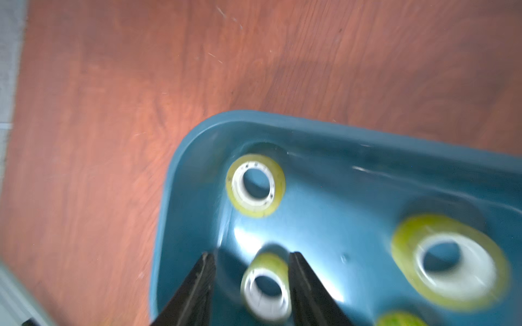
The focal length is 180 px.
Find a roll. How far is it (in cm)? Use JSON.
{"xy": [466, 288], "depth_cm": 10.7}
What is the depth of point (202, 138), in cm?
10.8
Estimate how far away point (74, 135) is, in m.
0.234
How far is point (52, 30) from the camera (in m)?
0.233
